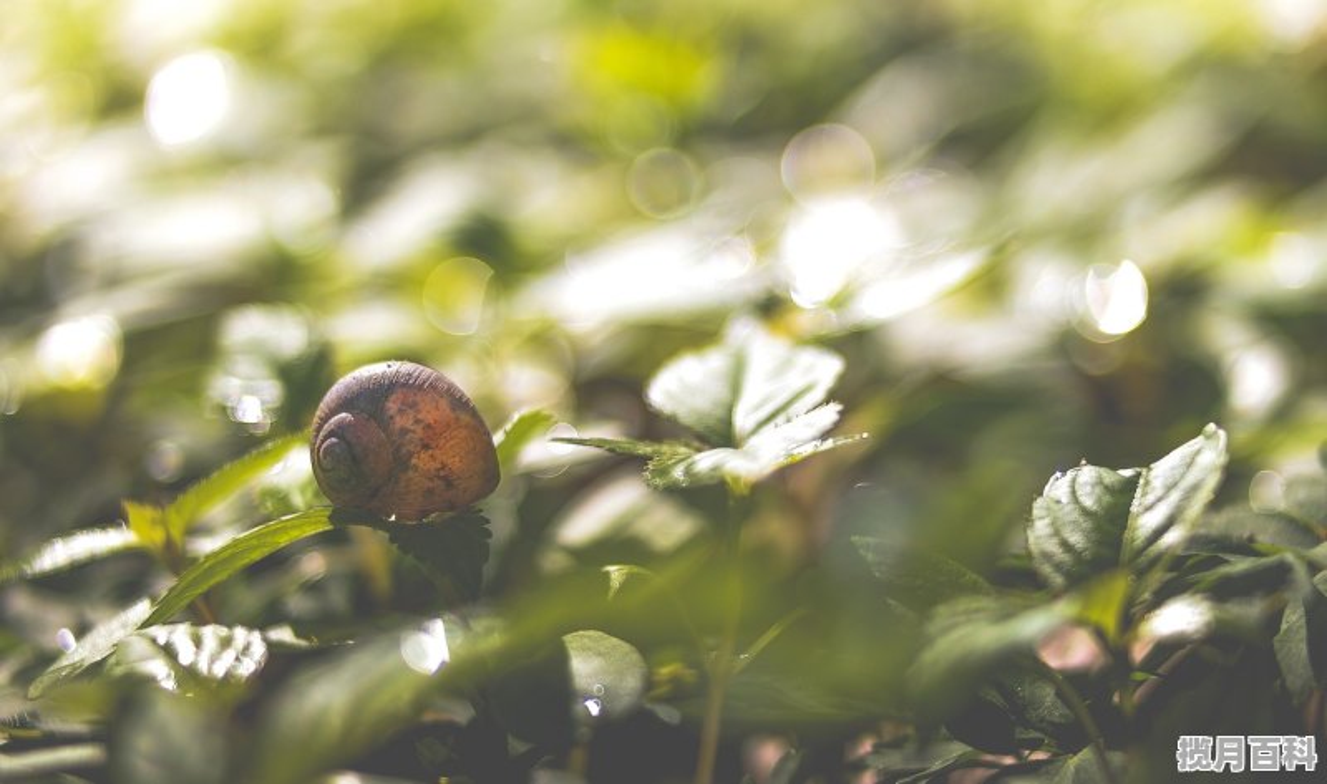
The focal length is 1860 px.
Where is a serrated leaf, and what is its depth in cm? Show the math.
Position in the image: (752, 453)
Opposite edges: (649, 481), (863, 435)
Size in pixels = √((863 - 649)² + (481 - 435)²) = 219 px
Actual size ≈ 2.8 cm
Depth = focal length · actual size / size in pixels = 1860 · 2.8 / 219 = 23.8 cm
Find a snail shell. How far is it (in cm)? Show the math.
Position in the image: (402, 443)
Opposite edges: (314, 423), (496, 466)
Size in pixels = √((496 - 314)² + (466 - 423)²) = 187 px
Actual size ≈ 2.5 cm
Depth = focal length · actual size / size in pixels = 1860 · 2.5 / 187 = 24.9 cm
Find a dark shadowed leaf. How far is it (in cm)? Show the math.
Position in the image: (238, 559)
Opposite edges: (146, 620), (325, 508)
Size in pixels = √((325 - 146)² + (620 - 508)²) = 211 px
Actual size ≈ 2.8 cm
Depth = focal length · actual size / size in pixels = 1860 · 2.8 / 211 = 24.7 cm
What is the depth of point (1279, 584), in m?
0.24
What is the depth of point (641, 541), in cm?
30.4
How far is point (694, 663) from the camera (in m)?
0.26
